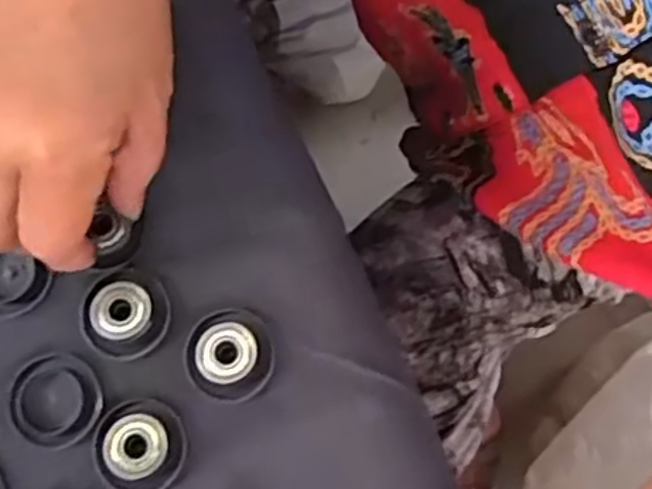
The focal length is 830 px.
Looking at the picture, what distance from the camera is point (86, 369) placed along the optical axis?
0.318m

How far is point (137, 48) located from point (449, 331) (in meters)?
0.204

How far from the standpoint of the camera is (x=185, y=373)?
314 millimetres

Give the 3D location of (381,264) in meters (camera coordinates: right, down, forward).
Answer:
(0.027, 0.009, 0.409)

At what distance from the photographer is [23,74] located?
0.241 meters

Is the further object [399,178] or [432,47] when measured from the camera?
[399,178]

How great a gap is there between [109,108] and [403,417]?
153 mm

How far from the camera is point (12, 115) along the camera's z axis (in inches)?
9.46

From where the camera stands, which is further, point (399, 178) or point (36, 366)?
point (399, 178)

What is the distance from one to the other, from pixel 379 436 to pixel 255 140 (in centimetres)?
12.5

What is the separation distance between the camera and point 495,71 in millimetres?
369

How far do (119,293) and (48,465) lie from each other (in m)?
0.067

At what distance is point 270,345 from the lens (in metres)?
0.315

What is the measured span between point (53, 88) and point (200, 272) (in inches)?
4.03

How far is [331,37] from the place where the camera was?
2.535 feet

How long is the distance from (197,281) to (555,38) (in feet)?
0.534

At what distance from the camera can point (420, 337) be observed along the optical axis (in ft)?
1.258

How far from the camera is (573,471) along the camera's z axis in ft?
1.957

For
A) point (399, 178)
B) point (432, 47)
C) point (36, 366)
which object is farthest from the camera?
point (399, 178)

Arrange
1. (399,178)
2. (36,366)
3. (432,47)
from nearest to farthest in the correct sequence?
(36,366), (432,47), (399,178)

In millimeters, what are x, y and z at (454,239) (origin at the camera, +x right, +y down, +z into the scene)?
(64, -3, 410)

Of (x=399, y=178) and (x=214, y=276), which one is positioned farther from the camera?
(x=399, y=178)

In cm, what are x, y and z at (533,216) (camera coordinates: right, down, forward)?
(9.7, -1.3, 38.2)
